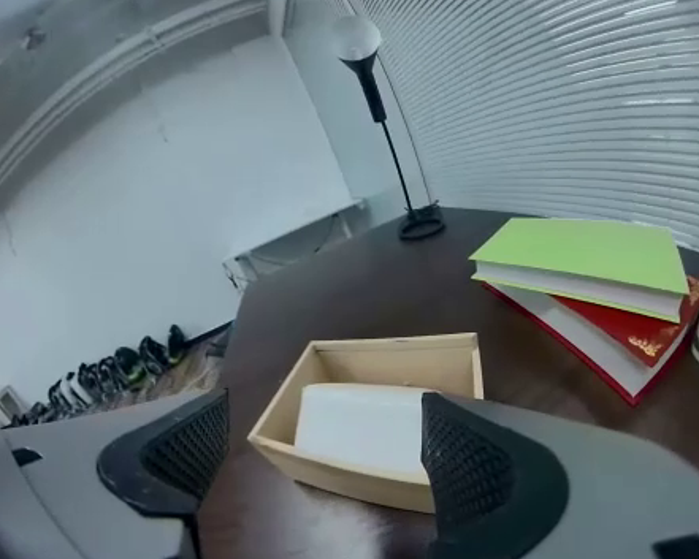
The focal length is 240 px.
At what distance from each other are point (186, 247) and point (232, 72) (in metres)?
1.698

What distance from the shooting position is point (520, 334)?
0.259 meters

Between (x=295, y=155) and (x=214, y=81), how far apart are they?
1.065 meters

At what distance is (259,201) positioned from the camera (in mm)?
1938

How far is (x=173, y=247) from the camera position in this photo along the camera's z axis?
183.2cm

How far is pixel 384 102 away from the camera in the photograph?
0.998 meters

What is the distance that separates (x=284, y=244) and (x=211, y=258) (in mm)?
709

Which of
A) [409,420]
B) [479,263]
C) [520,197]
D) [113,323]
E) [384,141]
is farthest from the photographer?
[113,323]

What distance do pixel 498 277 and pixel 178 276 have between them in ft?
7.943

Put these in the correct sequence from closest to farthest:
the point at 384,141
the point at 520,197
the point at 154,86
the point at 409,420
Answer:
the point at 409,420, the point at 520,197, the point at 384,141, the point at 154,86

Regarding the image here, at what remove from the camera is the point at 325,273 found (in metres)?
0.668

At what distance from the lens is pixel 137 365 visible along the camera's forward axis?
1.831 m

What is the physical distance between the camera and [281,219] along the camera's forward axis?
2.023 metres

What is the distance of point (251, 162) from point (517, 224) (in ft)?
6.838

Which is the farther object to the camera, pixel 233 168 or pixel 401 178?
pixel 233 168

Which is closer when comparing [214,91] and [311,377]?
[311,377]

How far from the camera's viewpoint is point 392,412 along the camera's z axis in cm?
14.2

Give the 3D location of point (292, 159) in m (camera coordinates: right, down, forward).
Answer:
(-0.481, -1.058, 1.906)

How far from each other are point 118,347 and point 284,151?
270.7cm

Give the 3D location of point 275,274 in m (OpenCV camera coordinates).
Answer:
(-0.272, -0.017, 0.846)

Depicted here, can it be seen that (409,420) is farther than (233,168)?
No

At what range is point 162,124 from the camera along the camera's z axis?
1.521 m

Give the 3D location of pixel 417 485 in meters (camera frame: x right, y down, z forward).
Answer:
(0.039, 0.110, 0.105)
